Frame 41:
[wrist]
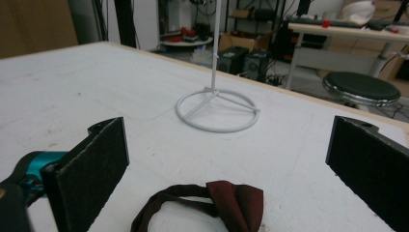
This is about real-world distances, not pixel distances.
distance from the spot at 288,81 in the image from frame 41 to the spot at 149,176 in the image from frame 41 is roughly 1.911 m
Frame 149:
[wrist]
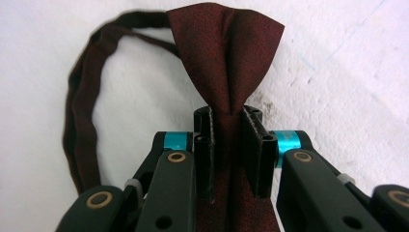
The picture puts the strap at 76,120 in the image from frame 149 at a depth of 0.121 m.
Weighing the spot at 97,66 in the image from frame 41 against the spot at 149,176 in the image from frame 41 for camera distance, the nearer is the spot at 149,176 in the image from frame 41.
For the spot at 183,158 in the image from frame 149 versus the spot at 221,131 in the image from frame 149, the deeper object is the spot at 221,131 in the image from frame 149.
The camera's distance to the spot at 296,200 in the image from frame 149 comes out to 0.063 m.
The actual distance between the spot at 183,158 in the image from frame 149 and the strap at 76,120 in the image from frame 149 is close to 0.085 m.
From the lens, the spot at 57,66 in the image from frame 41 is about 0.490 m away.
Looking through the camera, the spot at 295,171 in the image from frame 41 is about 0.241 m away.
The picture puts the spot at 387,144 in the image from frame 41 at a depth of 0.066 m.
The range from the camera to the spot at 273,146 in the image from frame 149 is 0.076 m.
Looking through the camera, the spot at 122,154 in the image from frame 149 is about 0.121 m away.
